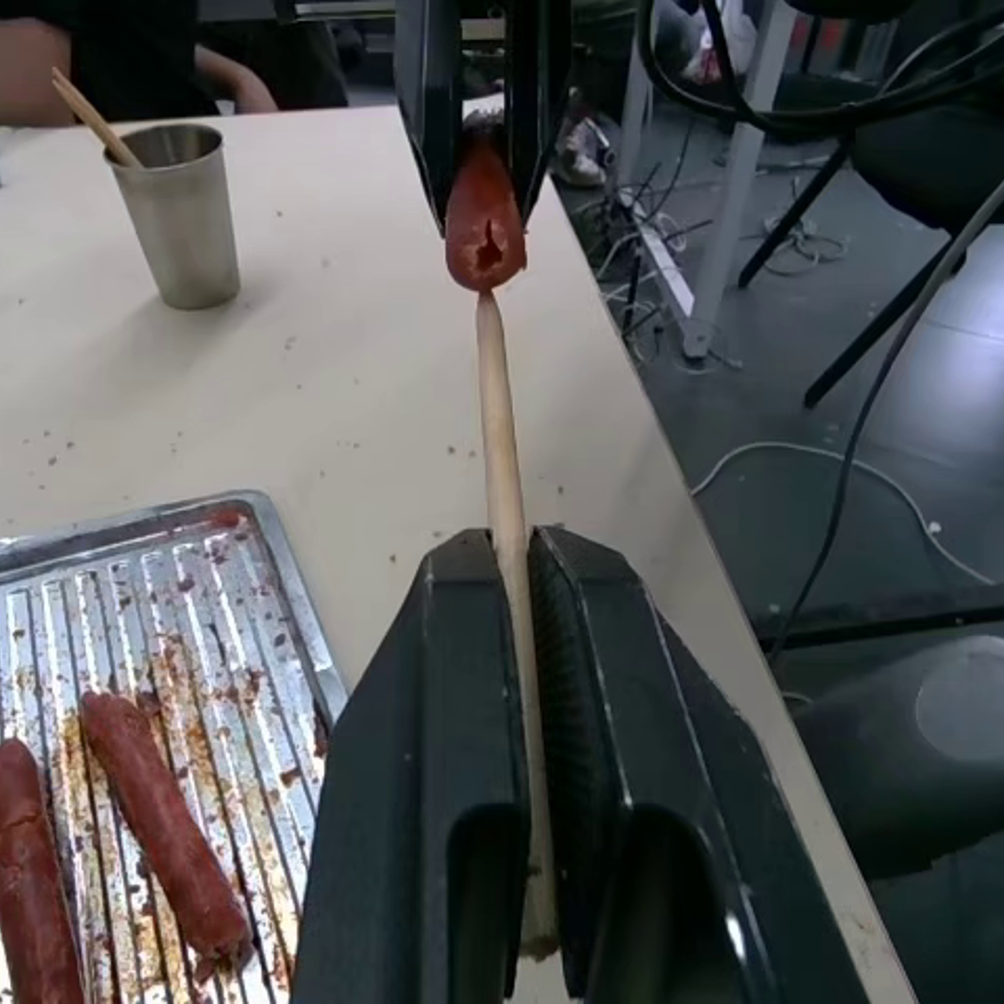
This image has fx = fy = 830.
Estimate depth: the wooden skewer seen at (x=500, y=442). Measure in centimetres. 11.2cm.
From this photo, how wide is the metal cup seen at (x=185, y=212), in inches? My estimate is 2.1in.
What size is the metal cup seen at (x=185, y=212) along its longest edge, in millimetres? 101mm or so.
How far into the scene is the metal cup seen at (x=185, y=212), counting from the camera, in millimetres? It's about 445mm away.
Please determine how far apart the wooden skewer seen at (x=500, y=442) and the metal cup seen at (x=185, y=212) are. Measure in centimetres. It comes to 39.5cm.
